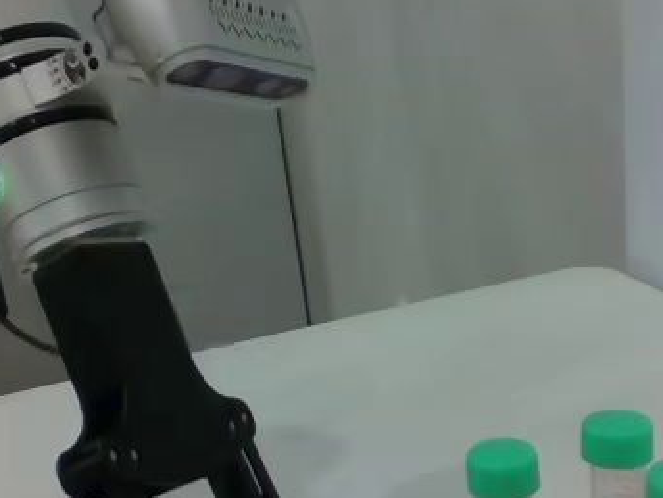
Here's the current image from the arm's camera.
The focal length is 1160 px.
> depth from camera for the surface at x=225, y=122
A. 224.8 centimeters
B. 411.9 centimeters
A
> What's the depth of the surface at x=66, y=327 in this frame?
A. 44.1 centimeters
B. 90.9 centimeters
A
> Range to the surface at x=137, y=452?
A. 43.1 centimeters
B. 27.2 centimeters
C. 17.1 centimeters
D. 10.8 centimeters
A
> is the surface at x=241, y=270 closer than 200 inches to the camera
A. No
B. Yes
B
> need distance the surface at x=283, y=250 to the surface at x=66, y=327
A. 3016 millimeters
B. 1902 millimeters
B
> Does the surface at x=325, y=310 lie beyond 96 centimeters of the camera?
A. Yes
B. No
A
